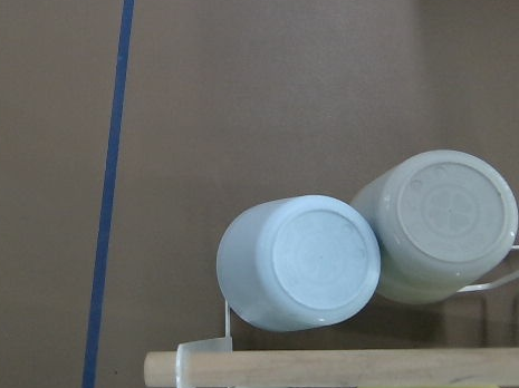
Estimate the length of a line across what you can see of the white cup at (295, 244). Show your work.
Real size ≈ 5.7 cm
Opposite edges: (288, 199), (308, 328)
Size in the image = √((308 - 288)² + (328 - 199)²) = 131 px
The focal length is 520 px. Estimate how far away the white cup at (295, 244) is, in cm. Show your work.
Depth = focal length × real size / size in the image = 520 × 5.7 / 131 = 22.6 cm
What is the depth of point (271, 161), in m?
0.406
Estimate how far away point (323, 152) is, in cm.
40.2
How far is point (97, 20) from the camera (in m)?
0.468
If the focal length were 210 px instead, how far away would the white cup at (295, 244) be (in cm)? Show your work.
Depth = focal length × real size / size in the image = 210 × 5.7 / 131 = 9.1 cm
